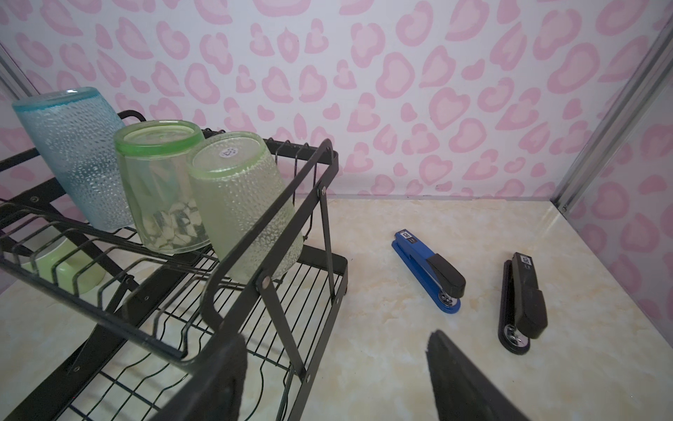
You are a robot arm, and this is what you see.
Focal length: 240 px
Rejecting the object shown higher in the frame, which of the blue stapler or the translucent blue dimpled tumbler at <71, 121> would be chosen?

the blue stapler

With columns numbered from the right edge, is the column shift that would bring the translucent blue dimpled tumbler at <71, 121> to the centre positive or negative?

negative

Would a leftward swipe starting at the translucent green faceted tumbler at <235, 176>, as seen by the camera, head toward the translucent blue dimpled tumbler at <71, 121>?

yes

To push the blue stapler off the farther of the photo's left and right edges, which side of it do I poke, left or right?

right

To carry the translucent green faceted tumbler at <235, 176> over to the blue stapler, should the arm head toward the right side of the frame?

yes

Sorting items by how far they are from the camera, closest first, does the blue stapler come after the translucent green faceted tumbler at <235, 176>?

yes

